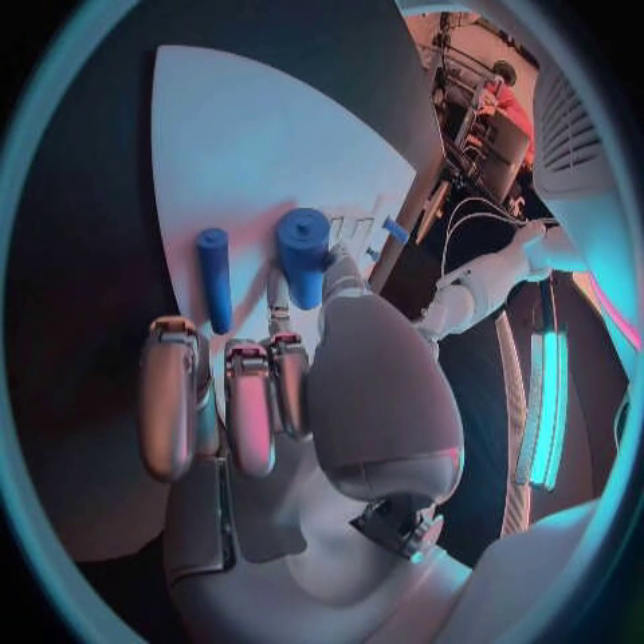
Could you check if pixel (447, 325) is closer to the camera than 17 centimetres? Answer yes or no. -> no
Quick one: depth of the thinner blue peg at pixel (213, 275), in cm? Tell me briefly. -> The distance between the lens and the thinner blue peg at pixel (213, 275) is 7.6 centimetres.
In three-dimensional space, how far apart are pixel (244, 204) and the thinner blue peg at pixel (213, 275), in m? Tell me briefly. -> Going straight from pixel (244, 204) to the thinner blue peg at pixel (213, 275) covers 0.036 metres.
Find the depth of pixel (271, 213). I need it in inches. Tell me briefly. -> Pixel (271, 213) appears at a camera distance of 4.1 inches.
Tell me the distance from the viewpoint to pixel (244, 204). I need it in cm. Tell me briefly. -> Relative to the camera, pixel (244, 204) sits at a depth of 8.6 centimetres.
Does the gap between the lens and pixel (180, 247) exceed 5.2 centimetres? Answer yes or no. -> yes
